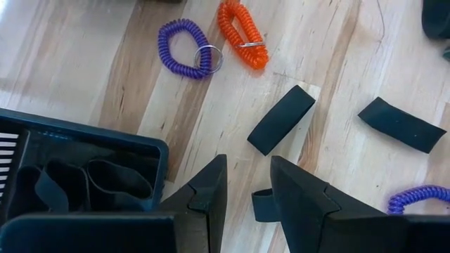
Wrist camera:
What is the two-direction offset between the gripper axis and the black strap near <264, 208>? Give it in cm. 1.8 right, then 5.6 down
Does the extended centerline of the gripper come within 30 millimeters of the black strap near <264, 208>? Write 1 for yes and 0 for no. 0
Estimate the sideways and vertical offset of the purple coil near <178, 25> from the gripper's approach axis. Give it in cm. 5.0 left, then 7.1 up
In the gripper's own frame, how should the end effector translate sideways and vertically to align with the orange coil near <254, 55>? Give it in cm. 1.1 right, then 4.8 up
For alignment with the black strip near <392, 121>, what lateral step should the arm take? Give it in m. 0.109 right
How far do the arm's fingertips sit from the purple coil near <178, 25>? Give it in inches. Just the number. 5.6
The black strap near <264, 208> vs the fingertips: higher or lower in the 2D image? lower
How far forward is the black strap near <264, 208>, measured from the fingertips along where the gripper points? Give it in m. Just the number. 0.039
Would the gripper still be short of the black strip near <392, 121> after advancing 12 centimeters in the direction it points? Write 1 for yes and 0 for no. 0
